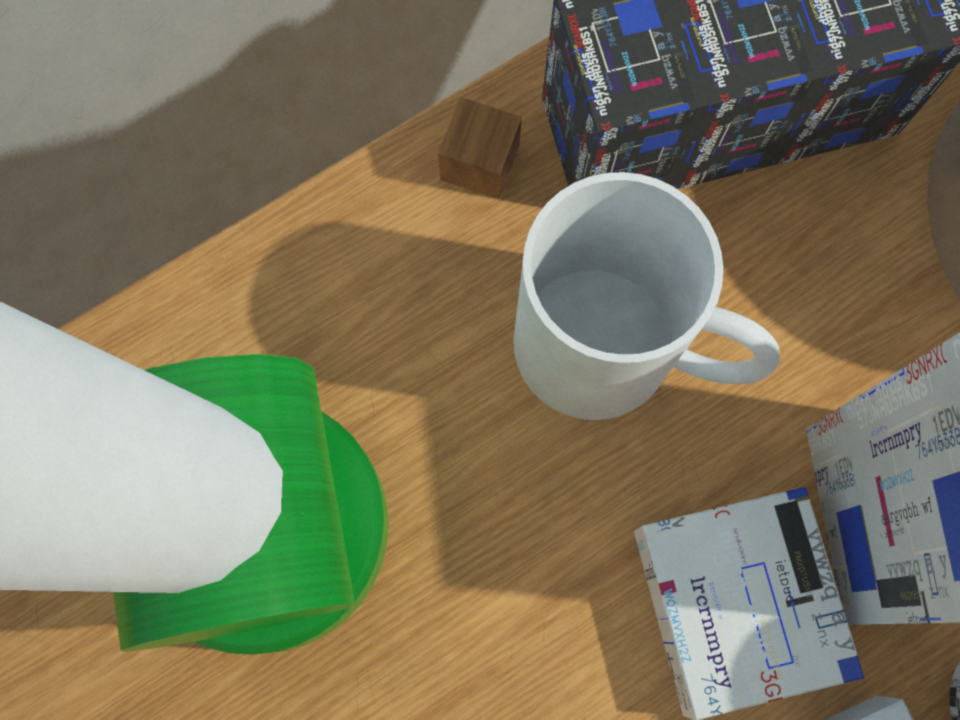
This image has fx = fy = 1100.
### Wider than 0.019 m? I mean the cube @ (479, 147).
Yes.

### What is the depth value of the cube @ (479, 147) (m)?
0.515 m.

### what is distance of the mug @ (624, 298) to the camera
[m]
0.525 m.

